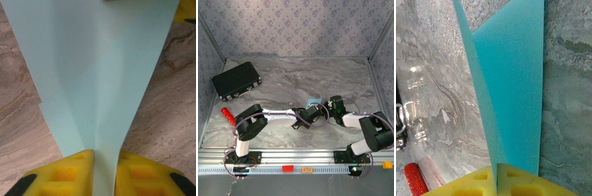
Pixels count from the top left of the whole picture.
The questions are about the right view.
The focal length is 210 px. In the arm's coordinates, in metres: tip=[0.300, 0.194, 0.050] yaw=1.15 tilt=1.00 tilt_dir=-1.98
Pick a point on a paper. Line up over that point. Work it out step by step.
Paper: pixel (513, 85)
Spot straight below the gripper: (552, 146)
Offset right in the picture ≈ -0.024 m
Offset up in the picture ≈ 0.029 m
Picture right, in the arm's axes = (cos(yaw), sin(yaw)) = (cos(1.15), sin(1.15)) = (0.408, 0.913)
Picture up, in the arm's axes = (-sin(yaw), cos(yaw)) = (-0.913, 0.408)
Move = offset right × picture right + offset up × picture up = -0.024 × (0.408, 0.913) + 0.029 × (-0.913, 0.408) = (-0.036, -0.010) m
New position = tip + move = (0.300, 0.194) + (-0.036, -0.010) = (0.264, 0.184) m
Distance to move = √((-0.036)² + (-0.010)²) = 0.037 m
Lined up to begin with (within 0.02 m)? 0.037 ≥ 0.02, so no
